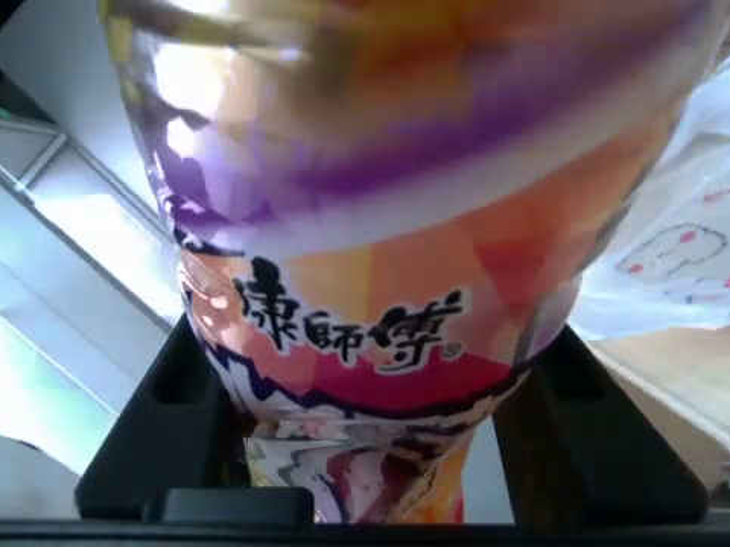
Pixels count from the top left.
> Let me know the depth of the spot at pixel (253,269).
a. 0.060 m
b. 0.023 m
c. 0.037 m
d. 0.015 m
a
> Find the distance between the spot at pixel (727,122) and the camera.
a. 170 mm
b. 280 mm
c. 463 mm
c
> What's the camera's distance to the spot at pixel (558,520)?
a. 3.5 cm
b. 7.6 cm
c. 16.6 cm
b
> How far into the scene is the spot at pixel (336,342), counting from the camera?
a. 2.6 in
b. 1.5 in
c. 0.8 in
a
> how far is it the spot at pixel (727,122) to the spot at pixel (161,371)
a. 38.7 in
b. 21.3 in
b
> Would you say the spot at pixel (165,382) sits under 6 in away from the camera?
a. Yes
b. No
a
